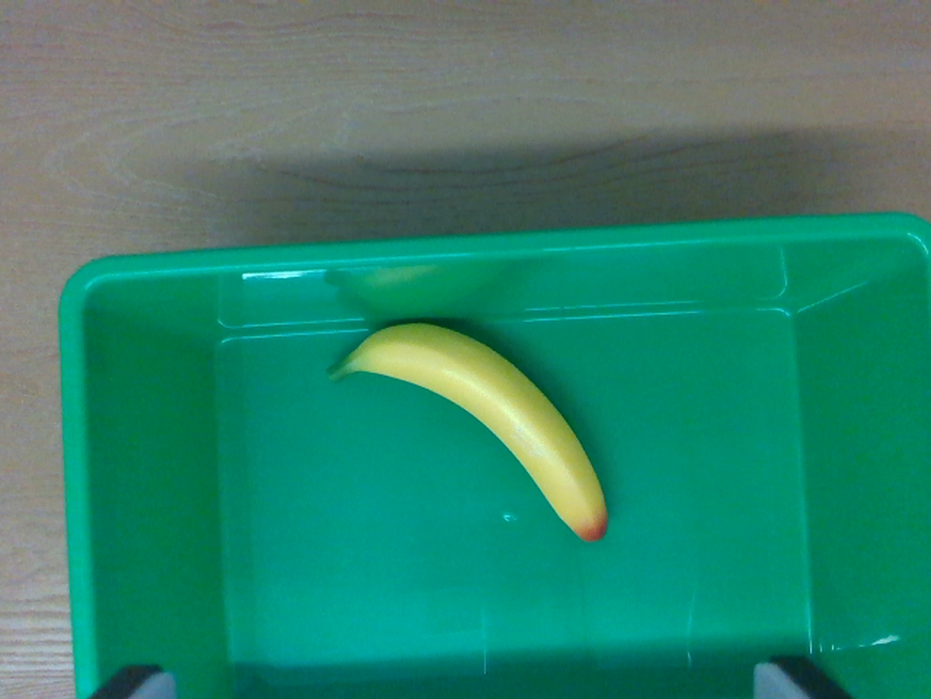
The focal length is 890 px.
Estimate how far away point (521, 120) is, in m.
0.538
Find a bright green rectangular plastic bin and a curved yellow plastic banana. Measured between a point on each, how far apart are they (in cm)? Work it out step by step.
Bright green rectangular plastic bin: at (288, 535), depth ≈ 53.1 cm
Curved yellow plastic banana: at (434, 357), depth ≈ 49.7 cm
Offset across the image ≈ 13.7 cm
Depth offset = 53.1 - 49.7 = 3.4 cm
Straight-line distance = √(offset across the image² + depth offset²) = √(13.7² + 3.4²) = 14.1 cm
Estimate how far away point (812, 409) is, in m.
0.511
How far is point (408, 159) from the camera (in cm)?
54.0
